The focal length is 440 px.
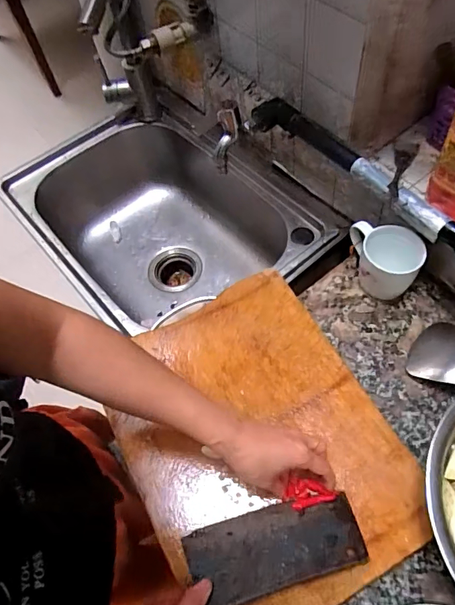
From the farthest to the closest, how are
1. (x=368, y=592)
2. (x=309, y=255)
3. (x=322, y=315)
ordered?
1. (x=309, y=255)
2. (x=322, y=315)
3. (x=368, y=592)

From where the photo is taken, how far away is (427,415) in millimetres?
537

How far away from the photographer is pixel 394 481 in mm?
478

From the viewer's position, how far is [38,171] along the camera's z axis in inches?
32.83

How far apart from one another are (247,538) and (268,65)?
0.613 metres

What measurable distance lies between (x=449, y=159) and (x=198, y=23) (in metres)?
0.429

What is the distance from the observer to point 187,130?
86.0 centimetres

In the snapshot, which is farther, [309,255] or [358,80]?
[309,255]

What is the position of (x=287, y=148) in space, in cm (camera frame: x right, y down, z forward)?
(10.1, -24.5, 72.3)

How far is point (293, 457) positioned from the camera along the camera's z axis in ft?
1.445

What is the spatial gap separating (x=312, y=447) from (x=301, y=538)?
0.093 metres

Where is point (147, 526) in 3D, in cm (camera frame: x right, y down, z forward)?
(-9.4, 27.2, 52.8)

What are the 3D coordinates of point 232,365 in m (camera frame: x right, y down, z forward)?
(0.010, 0.085, 0.574)

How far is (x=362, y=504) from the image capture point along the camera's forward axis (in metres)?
0.476

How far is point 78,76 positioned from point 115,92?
52.79 inches

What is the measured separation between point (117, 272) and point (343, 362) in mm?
542

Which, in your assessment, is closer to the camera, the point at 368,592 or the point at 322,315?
the point at 368,592

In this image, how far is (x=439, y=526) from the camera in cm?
40.7

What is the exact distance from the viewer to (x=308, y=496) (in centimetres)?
48.3

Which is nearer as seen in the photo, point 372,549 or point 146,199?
point 372,549

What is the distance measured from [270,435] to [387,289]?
27.7cm

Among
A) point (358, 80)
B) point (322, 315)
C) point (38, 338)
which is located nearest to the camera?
point (38, 338)

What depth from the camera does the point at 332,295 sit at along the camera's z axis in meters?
0.631
